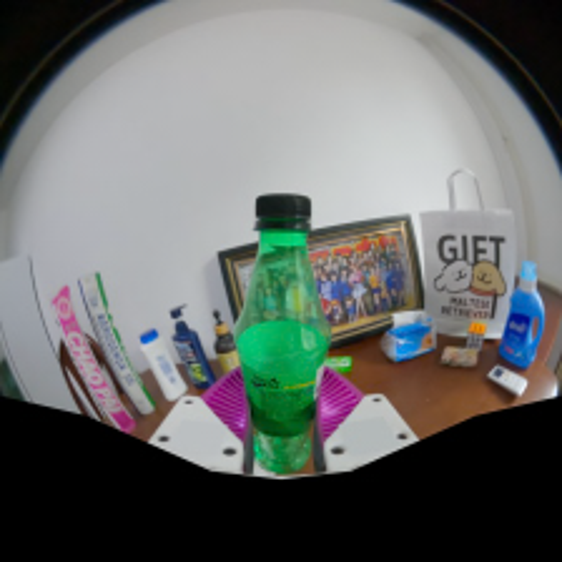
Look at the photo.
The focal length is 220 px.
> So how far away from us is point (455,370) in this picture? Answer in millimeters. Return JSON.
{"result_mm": 354}
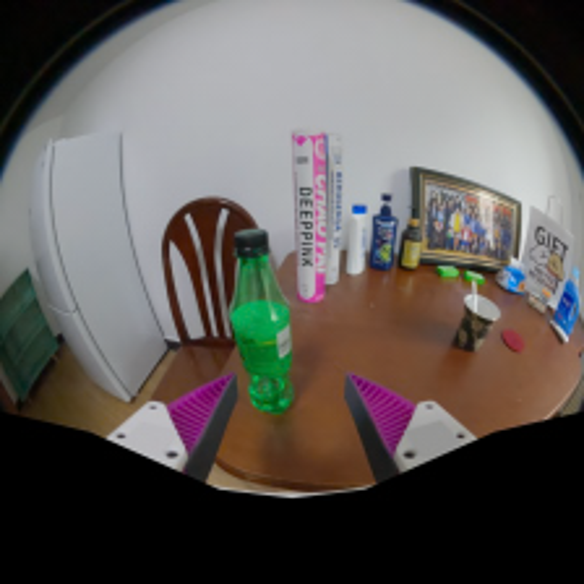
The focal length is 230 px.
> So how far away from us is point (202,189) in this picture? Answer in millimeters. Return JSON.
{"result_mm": 840}
